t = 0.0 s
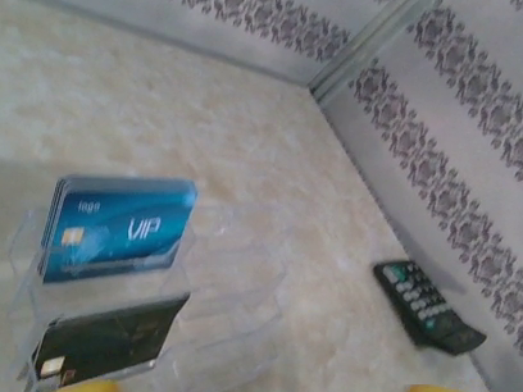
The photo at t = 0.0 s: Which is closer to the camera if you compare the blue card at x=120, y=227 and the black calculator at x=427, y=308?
The blue card.

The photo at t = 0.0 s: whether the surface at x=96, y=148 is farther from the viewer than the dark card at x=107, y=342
Yes

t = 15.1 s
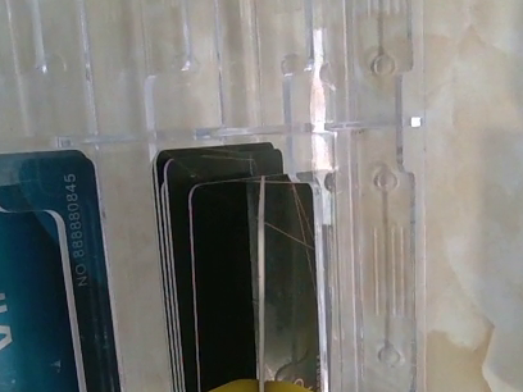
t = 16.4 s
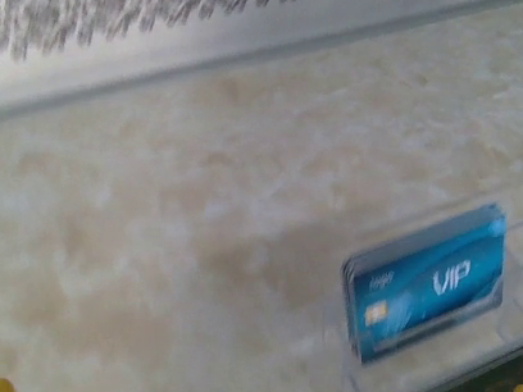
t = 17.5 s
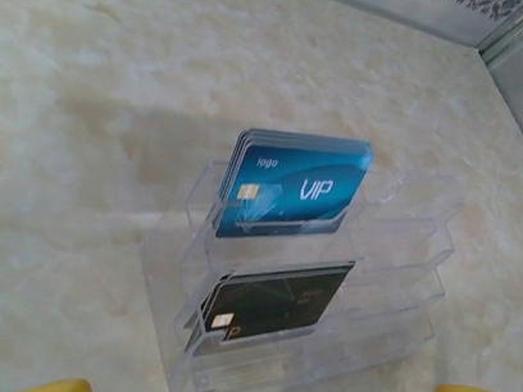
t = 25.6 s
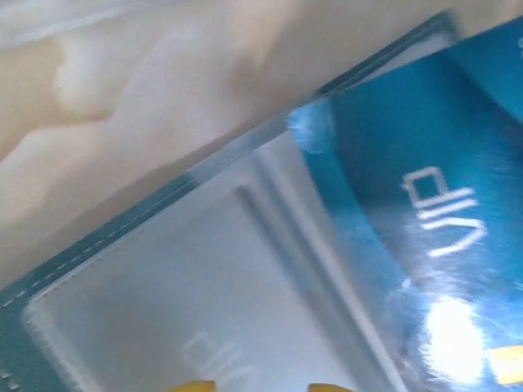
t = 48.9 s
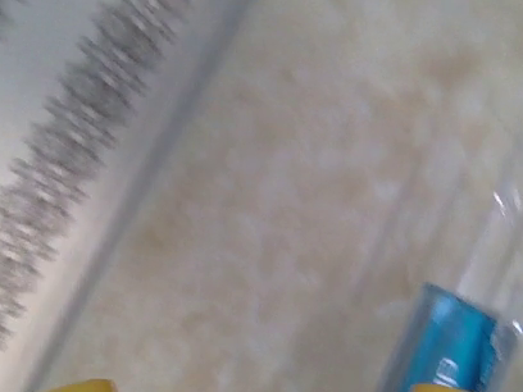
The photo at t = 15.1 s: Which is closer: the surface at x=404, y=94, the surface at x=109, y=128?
The surface at x=404, y=94 sits closer.

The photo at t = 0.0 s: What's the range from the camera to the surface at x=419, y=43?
Roughly 82.9 centimeters.

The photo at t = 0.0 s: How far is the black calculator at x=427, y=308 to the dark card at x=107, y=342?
approx 46.7 centimeters

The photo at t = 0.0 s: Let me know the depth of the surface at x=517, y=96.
Estimated at 73.0 centimeters.

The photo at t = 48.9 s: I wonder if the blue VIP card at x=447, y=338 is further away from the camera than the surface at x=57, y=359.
No

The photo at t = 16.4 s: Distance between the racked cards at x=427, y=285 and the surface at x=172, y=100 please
Looks like 32.2 centimeters.

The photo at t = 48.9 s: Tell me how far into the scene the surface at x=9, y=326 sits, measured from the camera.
The camera is 45.3 centimeters from the surface at x=9, y=326.

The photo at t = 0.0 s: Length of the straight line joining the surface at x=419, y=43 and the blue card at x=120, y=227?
Somewhere around 70.2 centimeters.

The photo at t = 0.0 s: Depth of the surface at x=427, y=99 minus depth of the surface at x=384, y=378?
29.8 centimeters more distance.

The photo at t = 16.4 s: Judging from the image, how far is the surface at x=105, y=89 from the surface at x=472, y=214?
37.7 centimeters

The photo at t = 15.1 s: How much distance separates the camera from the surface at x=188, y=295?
Its depth is about 11.0 centimeters.

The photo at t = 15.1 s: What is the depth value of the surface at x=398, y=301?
Roughly 17.1 centimeters.

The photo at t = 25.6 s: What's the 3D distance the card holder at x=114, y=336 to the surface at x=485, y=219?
Looks like 8.2 centimeters.

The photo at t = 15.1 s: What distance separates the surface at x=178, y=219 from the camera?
About 10.8 centimeters from the camera.

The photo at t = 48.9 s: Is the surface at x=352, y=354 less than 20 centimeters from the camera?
No

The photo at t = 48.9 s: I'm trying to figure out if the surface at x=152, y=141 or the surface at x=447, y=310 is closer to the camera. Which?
I'd say the surface at x=447, y=310.

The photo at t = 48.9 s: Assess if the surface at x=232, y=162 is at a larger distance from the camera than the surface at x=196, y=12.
No

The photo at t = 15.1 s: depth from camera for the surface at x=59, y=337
Somewhere near 11.6 centimeters.

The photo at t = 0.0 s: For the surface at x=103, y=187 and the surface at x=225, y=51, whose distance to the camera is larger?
The surface at x=225, y=51 is deeper.

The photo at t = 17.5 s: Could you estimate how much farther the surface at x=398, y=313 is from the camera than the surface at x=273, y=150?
About 15.8 centimeters further away.

